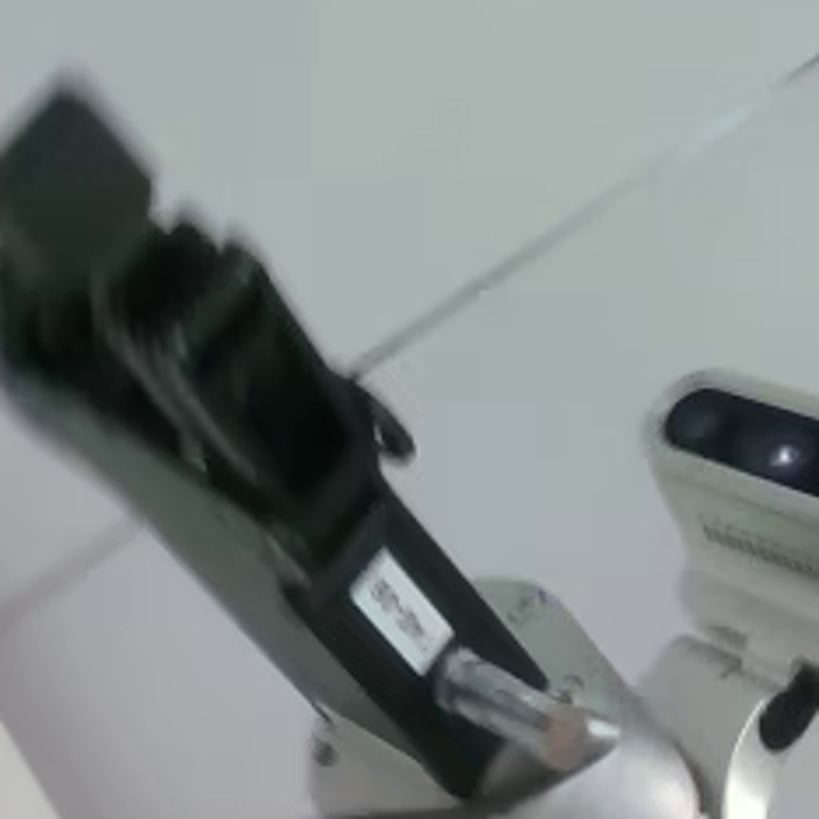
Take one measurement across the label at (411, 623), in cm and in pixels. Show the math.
Physical span ≈ 2.2 cm
Edges: (365, 571), (439, 655)
Apparent span = √((439 − 365)² + (655 − 571)²) = 112 px
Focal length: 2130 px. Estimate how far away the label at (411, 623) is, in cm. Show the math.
Depth = focal length × physical span / apparent span = 2130 × 2.2 / 112 = 41.8 cm
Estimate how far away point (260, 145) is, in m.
0.801
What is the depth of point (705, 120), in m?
0.787
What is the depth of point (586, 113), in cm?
79.0
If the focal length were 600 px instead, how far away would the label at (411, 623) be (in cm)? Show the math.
Depth = focal length × physical span / apparent span = 600 × 2.2 / 112 = 11.8 cm
